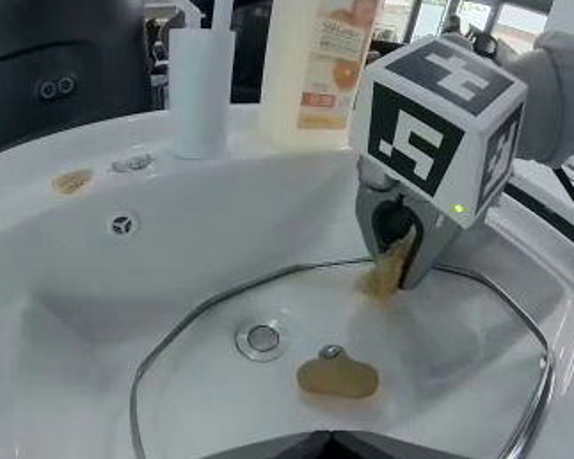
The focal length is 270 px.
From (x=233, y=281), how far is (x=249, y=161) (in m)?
0.136

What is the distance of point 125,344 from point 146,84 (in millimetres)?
437

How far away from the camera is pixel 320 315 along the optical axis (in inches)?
12.09

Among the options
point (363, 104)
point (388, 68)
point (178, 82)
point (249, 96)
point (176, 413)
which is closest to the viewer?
point (388, 68)

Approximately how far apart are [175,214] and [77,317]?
0.133 meters

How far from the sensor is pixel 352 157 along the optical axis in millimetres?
344

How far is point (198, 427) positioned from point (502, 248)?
0.329m

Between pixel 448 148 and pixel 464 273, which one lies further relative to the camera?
pixel 464 273

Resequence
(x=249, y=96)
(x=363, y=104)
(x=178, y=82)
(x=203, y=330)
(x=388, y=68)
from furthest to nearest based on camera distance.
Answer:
(x=249, y=96)
(x=203, y=330)
(x=178, y=82)
(x=363, y=104)
(x=388, y=68)

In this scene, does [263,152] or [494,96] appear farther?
[263,152]

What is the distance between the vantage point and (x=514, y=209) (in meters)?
0.238

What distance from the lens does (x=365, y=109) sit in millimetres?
149

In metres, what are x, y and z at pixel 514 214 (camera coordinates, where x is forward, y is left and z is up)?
(0.233, -0.239, 0.030)

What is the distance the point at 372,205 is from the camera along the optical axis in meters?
0.228

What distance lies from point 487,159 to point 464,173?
0.013 meters

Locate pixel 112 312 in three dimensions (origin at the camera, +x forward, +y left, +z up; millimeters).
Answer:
(237, 174, -72)

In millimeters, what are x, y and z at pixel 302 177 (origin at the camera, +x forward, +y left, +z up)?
(315, -18, 61)

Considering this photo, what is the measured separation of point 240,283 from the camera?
0.319 metres

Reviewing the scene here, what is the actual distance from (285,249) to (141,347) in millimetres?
197

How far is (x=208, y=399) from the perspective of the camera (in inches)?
8.26

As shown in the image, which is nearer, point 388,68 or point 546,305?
point 388,68

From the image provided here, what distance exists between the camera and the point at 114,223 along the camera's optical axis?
0.222 metres

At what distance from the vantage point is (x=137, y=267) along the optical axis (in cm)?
24.4
